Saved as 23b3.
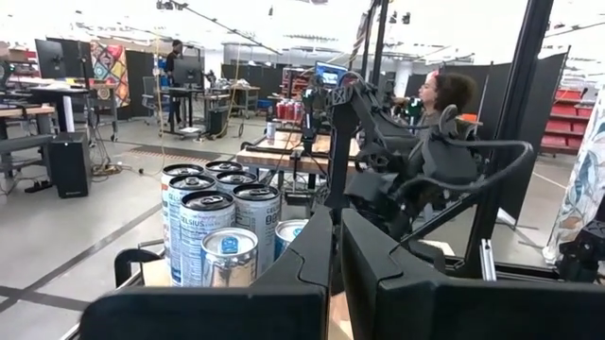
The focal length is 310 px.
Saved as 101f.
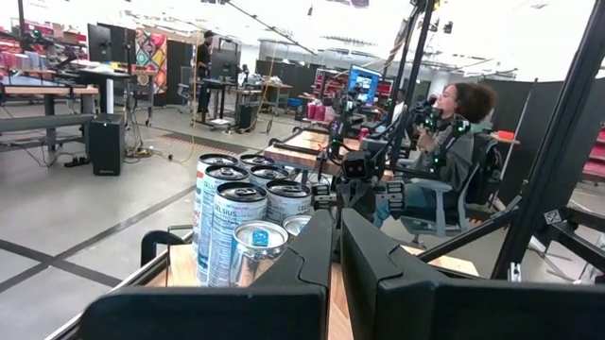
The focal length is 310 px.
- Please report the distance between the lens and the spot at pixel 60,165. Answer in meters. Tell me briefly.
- Roughly 3.49 m from the viewpoint.
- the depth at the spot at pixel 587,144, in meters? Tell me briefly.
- It's about 2.77 m away.
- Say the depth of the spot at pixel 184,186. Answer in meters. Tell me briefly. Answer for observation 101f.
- Looks like 3.44 m.
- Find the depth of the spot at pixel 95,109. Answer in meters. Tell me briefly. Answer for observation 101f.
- Looks like 3.84 m.
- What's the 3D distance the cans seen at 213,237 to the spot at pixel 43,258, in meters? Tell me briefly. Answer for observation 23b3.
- Roughly 2.65 m.
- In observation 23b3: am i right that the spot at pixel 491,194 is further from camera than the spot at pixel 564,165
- nope
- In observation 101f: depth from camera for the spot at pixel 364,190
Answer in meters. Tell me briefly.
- 0.58 m from the camera.
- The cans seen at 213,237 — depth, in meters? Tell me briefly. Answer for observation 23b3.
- The camera is 0.29 m from the cans seen at 213,237.
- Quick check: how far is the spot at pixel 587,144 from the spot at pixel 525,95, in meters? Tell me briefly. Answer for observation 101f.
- It's about 1.47 m.
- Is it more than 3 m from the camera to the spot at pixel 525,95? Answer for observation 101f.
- yep
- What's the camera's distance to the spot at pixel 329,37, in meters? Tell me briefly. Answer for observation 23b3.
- It's 4.98 m away.
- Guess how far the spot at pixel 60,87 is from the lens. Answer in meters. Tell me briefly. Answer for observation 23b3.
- Depth: 3.65 m.
